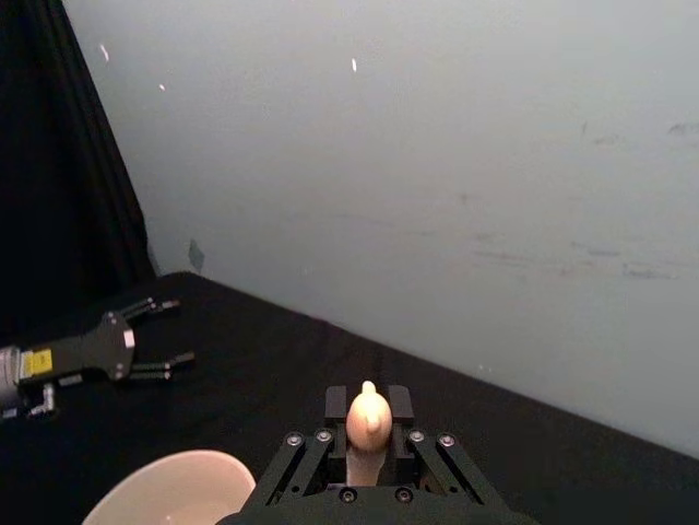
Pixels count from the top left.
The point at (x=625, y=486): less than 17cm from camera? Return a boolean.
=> False
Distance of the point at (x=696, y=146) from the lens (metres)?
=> 0.306m
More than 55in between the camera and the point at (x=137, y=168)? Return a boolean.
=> False
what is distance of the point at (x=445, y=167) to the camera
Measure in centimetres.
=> 44.7cm
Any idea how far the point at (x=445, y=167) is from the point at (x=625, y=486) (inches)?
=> 12.9in
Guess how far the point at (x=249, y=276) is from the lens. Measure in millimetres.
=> 787mm
